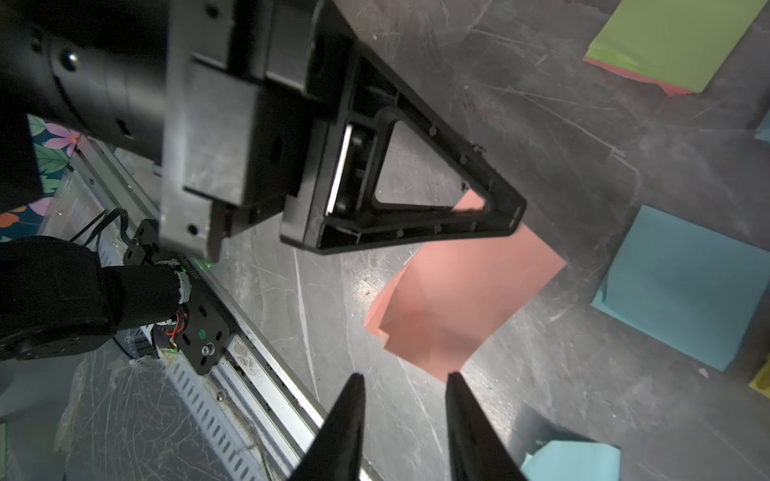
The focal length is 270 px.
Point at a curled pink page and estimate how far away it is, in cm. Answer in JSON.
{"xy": [463, 284], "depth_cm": 11.8}
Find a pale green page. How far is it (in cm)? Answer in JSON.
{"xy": [672, 41], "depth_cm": 18.3}
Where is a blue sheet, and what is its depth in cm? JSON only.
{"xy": [683, 286], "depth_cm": 18.1}
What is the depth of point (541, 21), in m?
0.218
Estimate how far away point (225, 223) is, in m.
0.074
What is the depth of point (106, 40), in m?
0.079
